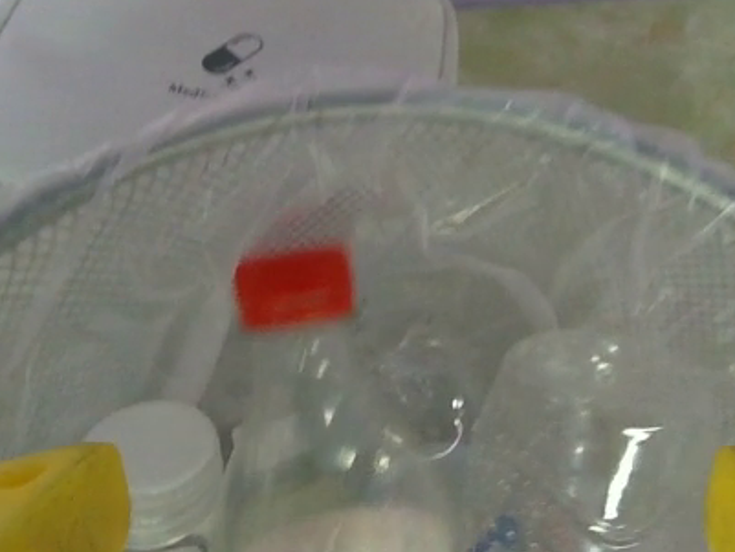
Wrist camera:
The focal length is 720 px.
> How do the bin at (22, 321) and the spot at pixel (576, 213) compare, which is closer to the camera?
That would be the bin at (22, 321).
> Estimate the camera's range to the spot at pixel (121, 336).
It's about 0.180 m away.
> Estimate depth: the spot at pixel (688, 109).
Roughly 0.567 m.
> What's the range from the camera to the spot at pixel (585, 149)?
0.173 m, roughly.
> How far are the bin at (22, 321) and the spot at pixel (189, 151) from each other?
The distance is about 0.048 m.
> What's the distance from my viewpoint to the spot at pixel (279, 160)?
About 0.163 m.
